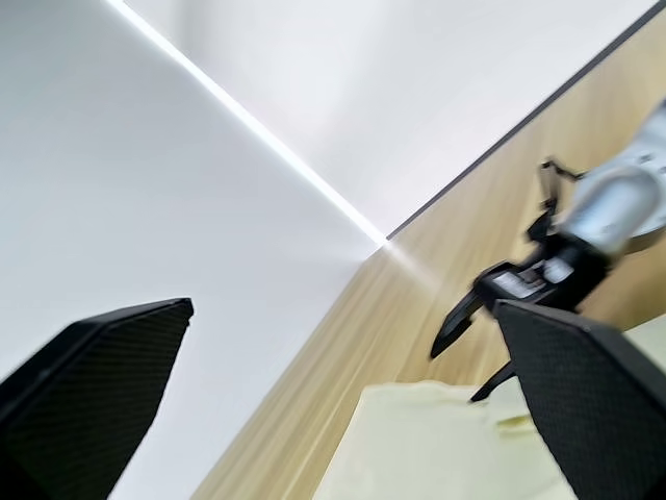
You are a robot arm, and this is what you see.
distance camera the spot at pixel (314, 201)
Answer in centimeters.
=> Roughly 101.2 centimeters.
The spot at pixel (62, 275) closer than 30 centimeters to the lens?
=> No.
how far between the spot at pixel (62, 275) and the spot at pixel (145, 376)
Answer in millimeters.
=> Roughly 727 millimeters.
